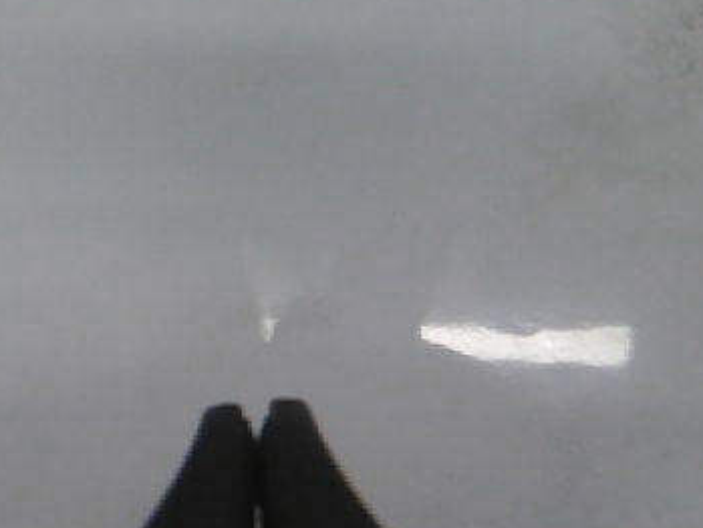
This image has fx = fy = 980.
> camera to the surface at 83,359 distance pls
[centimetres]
Its depth is about 22.3 cm.
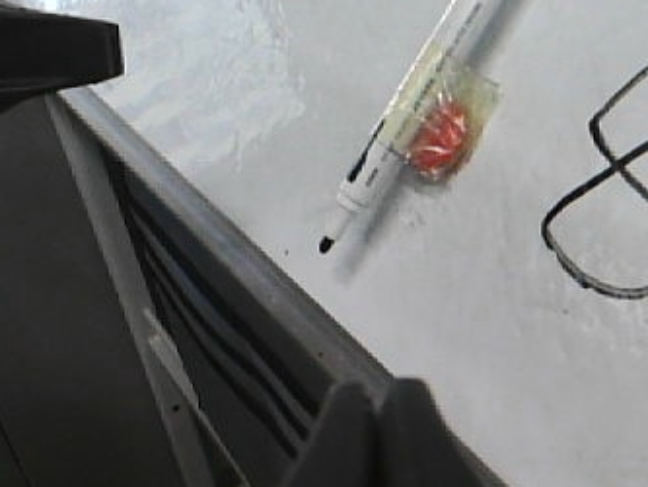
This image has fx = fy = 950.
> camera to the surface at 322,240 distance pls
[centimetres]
Its depth is about 42.5 cm.
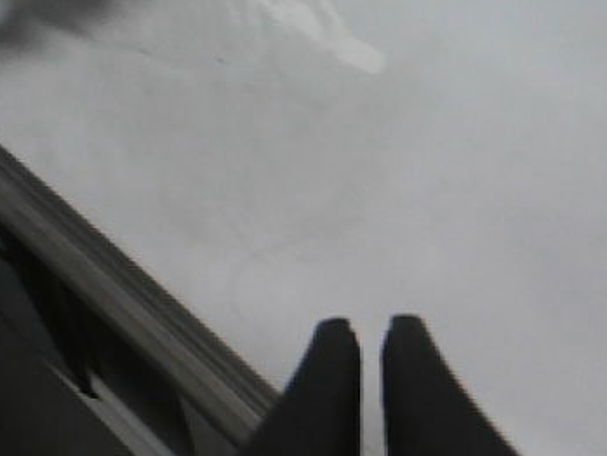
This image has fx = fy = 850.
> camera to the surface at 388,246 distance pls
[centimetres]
Its depth is about 23.8 cm.
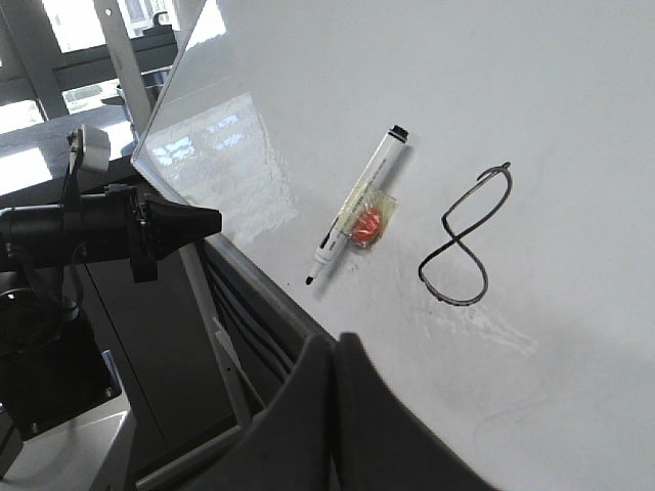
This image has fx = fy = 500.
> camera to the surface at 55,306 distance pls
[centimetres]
Its depth is about 44.4 cm.
